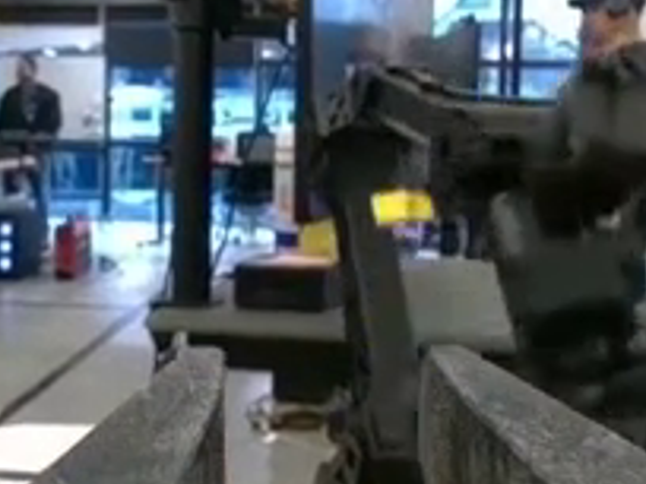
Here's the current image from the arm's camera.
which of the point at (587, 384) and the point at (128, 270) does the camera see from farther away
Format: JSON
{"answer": "point at (128, 270)"}
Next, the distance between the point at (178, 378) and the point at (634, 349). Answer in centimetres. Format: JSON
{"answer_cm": 45.1}
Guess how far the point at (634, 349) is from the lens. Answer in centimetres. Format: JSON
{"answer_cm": 51.4}
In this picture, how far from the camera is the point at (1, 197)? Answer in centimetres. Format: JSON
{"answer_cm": 535.9}
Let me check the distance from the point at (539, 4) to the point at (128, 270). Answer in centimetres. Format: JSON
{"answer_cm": 259.0}
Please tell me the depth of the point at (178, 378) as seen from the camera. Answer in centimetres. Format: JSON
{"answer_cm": 9.6}
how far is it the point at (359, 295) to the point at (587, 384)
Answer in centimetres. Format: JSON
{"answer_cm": 31.7}
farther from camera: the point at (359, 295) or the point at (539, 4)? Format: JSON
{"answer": "point at (539, 4)"}
